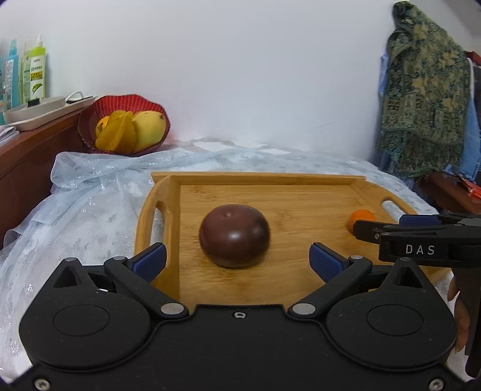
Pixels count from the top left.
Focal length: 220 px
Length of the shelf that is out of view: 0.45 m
Q: What does the dark purple round fruit at pixel (234, 236) measure across (m)? No need to be exact.
A: 0.06
Q: Depth estimate for the red basket at pixel (126, 102), please. In m, please. No need to be exact.
A: 0.49
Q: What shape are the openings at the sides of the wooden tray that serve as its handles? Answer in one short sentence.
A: They are curved, rounded loops.
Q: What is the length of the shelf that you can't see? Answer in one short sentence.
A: The shelf is 0.45 m long.
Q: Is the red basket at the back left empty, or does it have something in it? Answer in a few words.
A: It has yellow items in it.
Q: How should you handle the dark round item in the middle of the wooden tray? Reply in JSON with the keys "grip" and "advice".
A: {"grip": "gentle", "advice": "Close the fingers slowly around its sides and lift without squeezing hard, as it may bruise or roll."}
